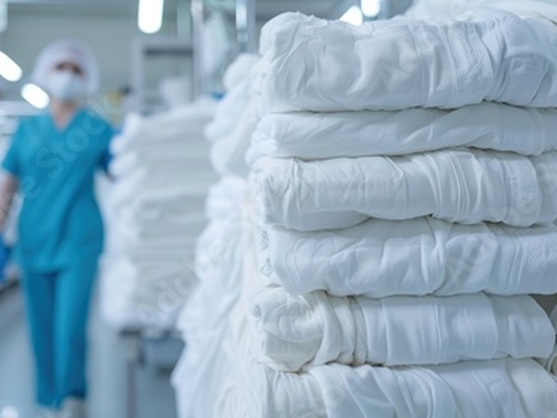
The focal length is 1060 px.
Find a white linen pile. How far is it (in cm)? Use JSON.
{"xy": [154, 217], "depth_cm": 442.9}
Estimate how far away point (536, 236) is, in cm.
253.7
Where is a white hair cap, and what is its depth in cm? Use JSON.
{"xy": [67, 57], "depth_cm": 481.6}
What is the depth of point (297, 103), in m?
2.491
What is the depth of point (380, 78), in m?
2.474
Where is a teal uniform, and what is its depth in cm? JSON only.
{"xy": [58, 242], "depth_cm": 449.6}
